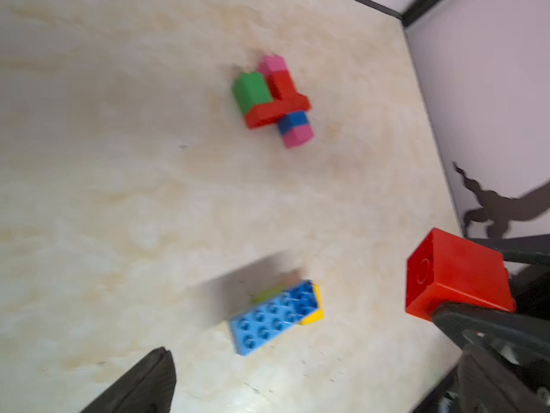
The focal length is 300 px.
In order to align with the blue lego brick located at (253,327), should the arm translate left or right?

Left

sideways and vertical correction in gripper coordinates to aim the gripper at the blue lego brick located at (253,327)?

5.5 centimeters left, 14.3 centimeters down

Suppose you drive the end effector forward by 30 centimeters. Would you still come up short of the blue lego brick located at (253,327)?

No

